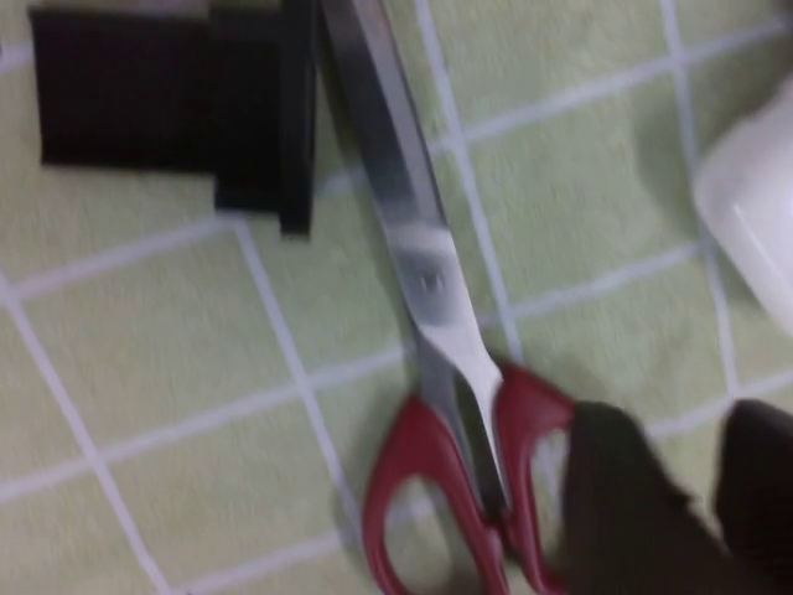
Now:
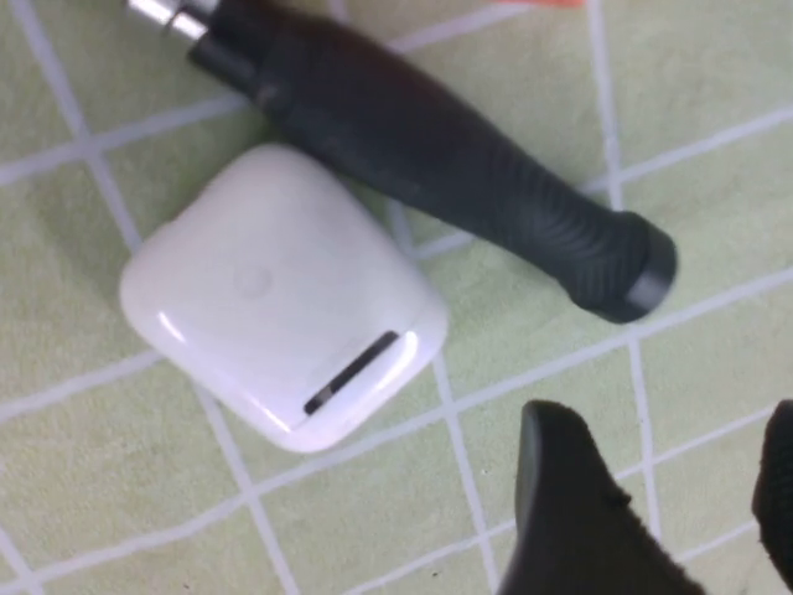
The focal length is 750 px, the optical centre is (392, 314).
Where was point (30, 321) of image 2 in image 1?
[614, 240]
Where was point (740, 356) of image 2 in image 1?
out of view
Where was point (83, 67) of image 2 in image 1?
[700, 24]
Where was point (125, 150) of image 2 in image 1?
[716, 93]
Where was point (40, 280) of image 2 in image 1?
[629, 204]
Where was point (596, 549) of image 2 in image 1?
on the gripper
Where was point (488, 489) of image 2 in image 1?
out of view
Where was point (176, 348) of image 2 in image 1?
[761, 257]
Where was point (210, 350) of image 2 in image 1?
[790, 258]
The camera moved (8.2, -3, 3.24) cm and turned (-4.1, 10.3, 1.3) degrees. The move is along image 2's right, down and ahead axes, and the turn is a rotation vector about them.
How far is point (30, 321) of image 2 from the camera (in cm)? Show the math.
Same point in image 1: (614, 240)
Lens distortion: small
Without the rotation = (614, 240) rotated by (4.1, -10.3, -1.3) degrees = (472, 185)
Parallax in x = 472 − 30 = 442 px
Pixels from centre = 472 − 392 = 80 px
Depth = (focal length × move right − pixels from centre × move ahead) / parallax = (750 × 8.2 − 80 × 3.24) / 442 = (6150 − 259.2) / 442 = 5890.8 / 442 = 13.3 cm
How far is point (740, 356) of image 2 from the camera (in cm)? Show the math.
Same point in image 1: out of view, so can't triangulate
Depth by eye ≈ 18.8 cm
